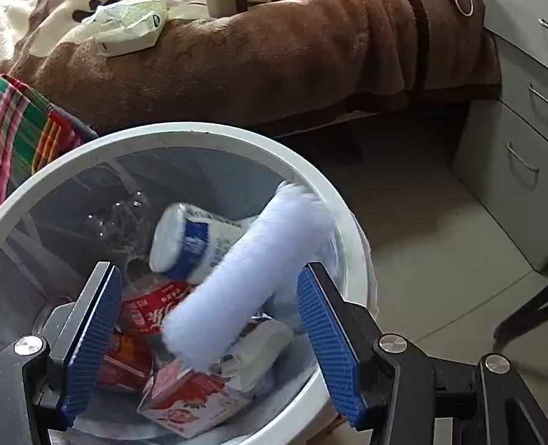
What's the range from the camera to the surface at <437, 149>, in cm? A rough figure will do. 99 cm
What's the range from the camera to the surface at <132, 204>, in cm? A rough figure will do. 26 cm
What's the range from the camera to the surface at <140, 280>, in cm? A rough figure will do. 25 cm
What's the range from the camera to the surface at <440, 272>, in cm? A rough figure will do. 75 cm
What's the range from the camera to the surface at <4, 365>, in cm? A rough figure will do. 6 cm
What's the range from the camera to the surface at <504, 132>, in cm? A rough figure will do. 70 cm
